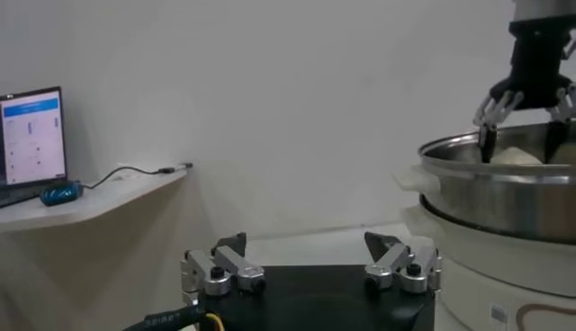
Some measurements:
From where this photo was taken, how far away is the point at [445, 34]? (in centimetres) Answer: Estimated at 63.4 centimetres.
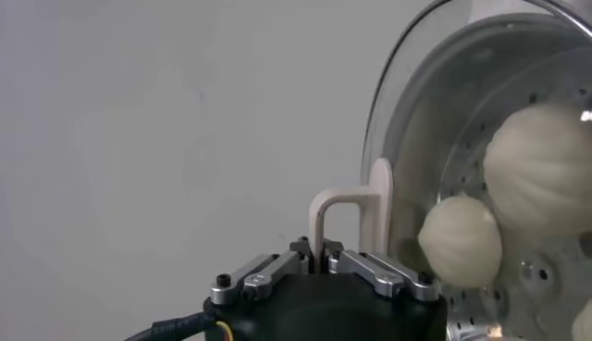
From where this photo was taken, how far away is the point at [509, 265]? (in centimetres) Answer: Estimated at 23.4 centimetres.
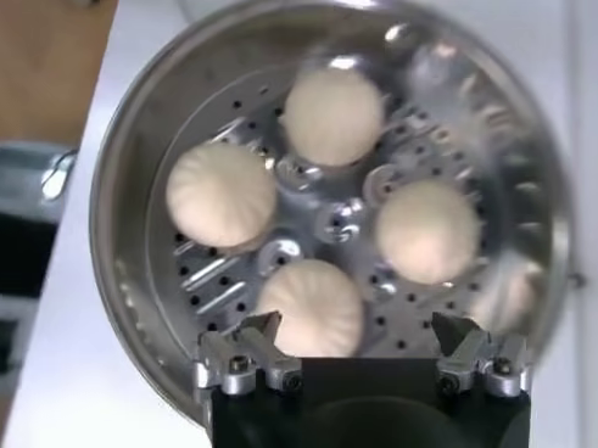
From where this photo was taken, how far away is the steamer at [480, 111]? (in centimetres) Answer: Estimated at 28.9 centimetres.
